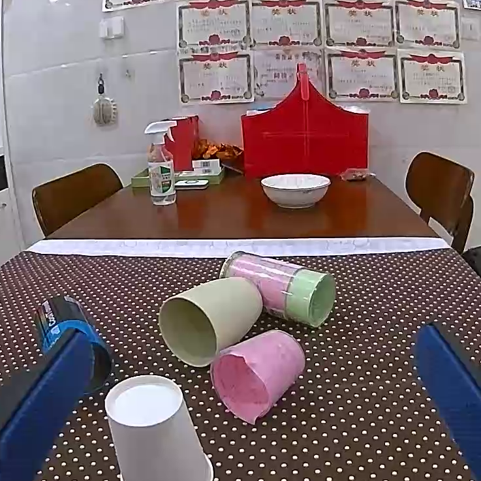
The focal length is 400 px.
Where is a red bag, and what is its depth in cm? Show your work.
Pixel: (304, 142)
Edges: (241, 121), (368, 119)
Span in pixels = √((368 − 241)² + (121 − 119)²) = 127 px
Actual span ≈ 41.3 cm
Depth = focal length × actual span ÷ span in pixels = 400 × 41.3 ÷ 127 = 130.1 cm
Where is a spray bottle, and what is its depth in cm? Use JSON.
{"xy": [162, 168], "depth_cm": 101.6}
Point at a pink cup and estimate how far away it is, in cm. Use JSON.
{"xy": [260, 375], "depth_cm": 31.4}
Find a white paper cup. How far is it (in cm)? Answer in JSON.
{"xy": [157, 449], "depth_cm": 21.8}
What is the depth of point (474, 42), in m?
1.303
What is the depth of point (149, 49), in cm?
141.2
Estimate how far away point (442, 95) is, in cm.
137.9
